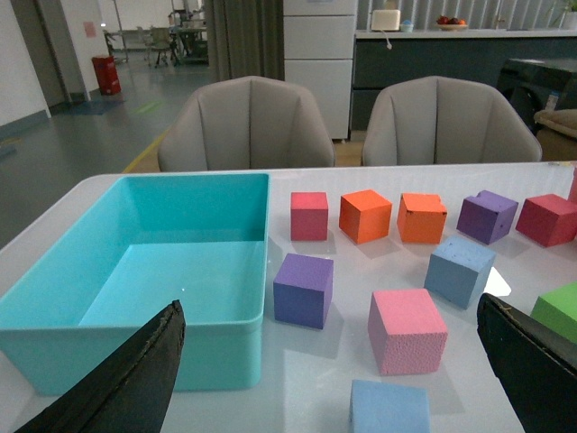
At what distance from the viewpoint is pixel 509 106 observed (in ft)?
3.303

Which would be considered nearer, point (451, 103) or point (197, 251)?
point (197, 251)

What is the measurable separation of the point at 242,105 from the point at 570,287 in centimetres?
88.2

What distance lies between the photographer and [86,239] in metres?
0.452

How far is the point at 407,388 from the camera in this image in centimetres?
28.1

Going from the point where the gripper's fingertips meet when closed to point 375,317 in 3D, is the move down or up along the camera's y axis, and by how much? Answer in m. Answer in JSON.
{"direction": "down", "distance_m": 0.078}

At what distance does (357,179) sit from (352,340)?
1.536 feet

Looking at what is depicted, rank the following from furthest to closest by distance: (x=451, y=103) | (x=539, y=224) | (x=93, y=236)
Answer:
1. (x=451, y=103)
2. (x=539, y=224)
3. (x=93, y=236)

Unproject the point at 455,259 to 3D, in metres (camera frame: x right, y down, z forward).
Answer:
(0.201, 0.045, 0.430)

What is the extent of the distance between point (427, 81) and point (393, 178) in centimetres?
44.8

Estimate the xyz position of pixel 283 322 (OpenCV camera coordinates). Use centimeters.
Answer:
(-0.6, 12.0, 42.8)

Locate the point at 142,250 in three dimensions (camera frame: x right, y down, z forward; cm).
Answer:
(-22.8, 4.5, 56.3)

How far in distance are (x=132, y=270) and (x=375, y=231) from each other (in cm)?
37.0

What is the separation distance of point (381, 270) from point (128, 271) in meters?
0.363

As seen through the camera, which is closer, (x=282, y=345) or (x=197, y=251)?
(x=282, y=345)

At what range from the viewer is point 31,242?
0.593 metres

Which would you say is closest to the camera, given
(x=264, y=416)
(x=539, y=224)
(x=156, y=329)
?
(x=156, y=329)

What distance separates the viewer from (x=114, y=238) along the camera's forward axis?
0.524 m

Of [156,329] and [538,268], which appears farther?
[538,268]

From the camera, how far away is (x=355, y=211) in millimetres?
549

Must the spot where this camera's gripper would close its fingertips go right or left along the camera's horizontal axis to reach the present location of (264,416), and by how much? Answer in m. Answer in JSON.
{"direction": "left", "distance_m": 0.031}

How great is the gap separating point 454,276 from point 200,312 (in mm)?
313

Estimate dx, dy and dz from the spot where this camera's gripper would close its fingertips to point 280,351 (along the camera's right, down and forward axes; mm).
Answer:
(-17, 120, 290)

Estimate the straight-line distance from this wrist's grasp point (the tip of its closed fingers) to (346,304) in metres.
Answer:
0.367

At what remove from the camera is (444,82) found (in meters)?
1.062

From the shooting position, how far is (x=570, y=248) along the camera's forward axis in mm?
552

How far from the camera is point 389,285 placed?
484mm
